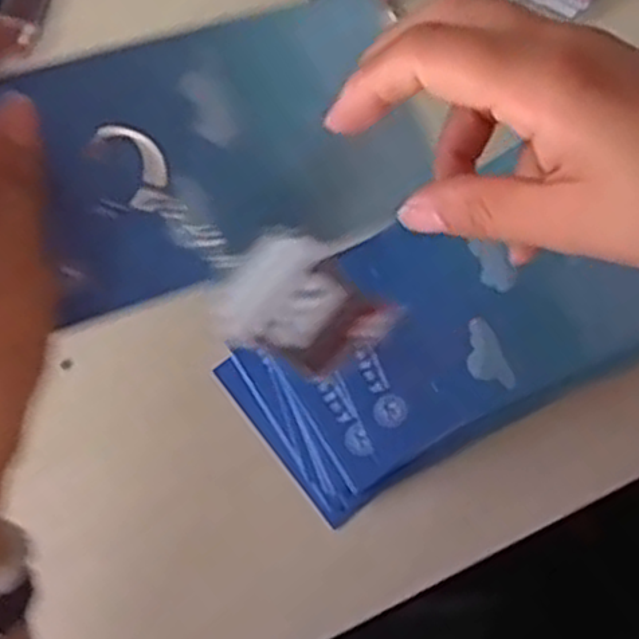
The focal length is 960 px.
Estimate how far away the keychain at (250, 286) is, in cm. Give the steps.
Opposite edges: (88, 151), (395, 323)
Real size ≈ 10.9 cm
Size in the image = √((395 - 88)² + (323 - 151)²) = 352 px
Distance = focal length · real size / size in the image = 960 · 10.9 / 352 = 29.7 cm
